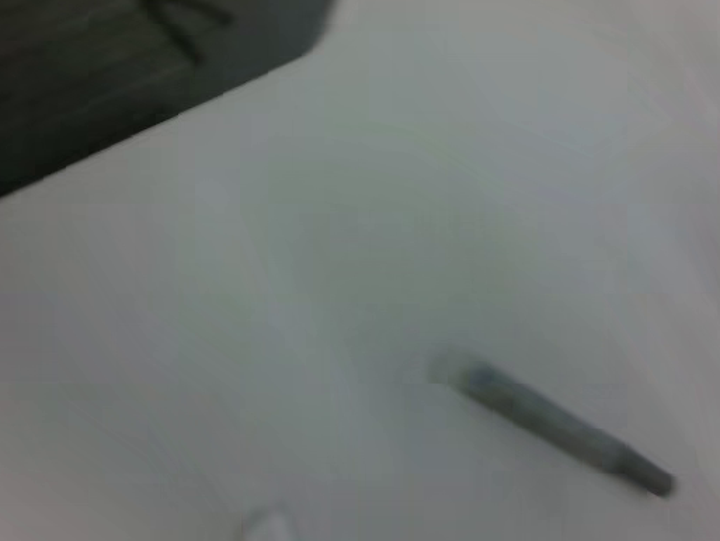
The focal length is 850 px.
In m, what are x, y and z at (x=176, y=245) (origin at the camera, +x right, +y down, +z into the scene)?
(-0.066, -0.009, 0.304)

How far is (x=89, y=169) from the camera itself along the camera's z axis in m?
0.30

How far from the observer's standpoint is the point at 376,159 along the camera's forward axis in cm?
36.8

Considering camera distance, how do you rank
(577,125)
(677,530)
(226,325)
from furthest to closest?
(577,125) > (677,530) > (226,325)

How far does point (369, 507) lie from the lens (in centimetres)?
31.0

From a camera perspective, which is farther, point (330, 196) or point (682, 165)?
point (682, 165)

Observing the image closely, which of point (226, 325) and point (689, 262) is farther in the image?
point (689, 262)

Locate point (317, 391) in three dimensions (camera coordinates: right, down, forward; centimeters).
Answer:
(-1.6, 4.5, 31.5)

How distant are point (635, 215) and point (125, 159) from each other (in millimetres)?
273

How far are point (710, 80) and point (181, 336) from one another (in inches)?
15.69

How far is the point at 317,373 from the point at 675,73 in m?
0.33

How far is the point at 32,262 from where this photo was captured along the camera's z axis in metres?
0.28

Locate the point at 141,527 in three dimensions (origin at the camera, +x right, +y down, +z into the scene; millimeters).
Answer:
(-68, 80, 266)

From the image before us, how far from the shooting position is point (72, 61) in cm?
120.6

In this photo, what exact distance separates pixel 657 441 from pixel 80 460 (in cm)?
26.7

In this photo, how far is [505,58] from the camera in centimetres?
43.7

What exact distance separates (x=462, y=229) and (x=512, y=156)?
0.06m

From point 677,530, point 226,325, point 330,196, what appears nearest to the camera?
point 226,325

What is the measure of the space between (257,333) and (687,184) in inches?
11.60

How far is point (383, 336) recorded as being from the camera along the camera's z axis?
1.112 feet

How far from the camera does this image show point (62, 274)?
0.28m

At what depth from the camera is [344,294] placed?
0.34 metres

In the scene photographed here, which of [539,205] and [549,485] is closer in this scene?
[549,485]
